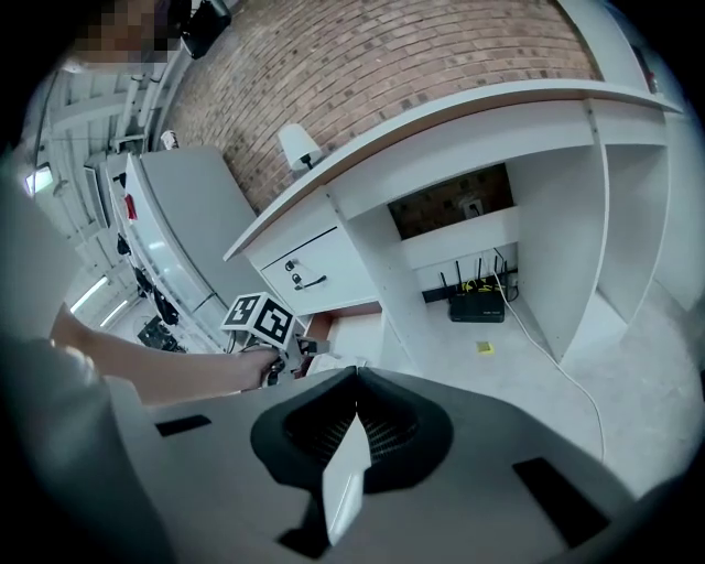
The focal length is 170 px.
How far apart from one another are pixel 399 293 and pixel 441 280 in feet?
1.426

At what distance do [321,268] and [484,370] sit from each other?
73.0cm

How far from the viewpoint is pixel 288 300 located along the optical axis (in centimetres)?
51.9

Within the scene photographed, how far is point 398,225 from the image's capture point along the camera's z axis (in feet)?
2.684

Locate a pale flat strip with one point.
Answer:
[344, 479]

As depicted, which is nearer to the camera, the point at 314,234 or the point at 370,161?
the point at 370,161

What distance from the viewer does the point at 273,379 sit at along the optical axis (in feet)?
0.683

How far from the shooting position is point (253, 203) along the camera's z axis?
1014 millimetres

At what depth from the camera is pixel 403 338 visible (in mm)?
473

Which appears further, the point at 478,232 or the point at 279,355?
the point at 478,232

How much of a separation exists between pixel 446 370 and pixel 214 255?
123.5 cm

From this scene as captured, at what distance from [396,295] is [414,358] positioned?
24.8 centimetres

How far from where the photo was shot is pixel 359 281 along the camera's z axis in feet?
1.245

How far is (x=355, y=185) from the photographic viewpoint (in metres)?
0.272

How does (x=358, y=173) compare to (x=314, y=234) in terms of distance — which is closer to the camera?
(x=358, y=173)

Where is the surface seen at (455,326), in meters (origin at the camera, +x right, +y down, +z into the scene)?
(0.492, 0.223, 0.728)

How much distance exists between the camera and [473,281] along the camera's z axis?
0.773m

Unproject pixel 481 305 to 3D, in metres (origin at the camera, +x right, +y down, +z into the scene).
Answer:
(0.618, 0.120, 0.692)
